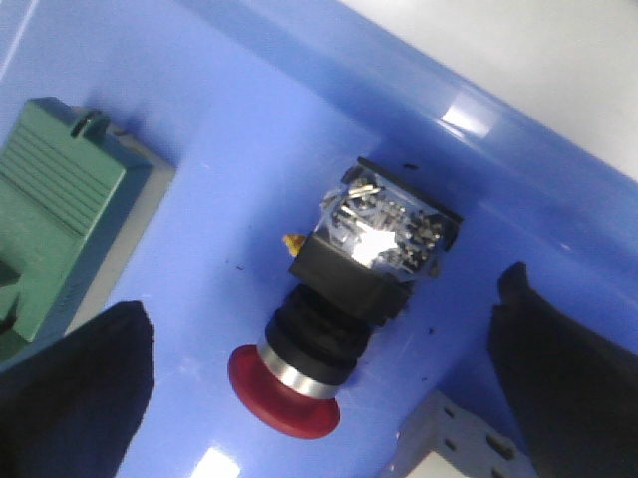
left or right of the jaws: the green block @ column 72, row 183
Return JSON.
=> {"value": "left"}
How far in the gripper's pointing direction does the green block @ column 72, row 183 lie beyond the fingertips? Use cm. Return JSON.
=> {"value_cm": 4.0}
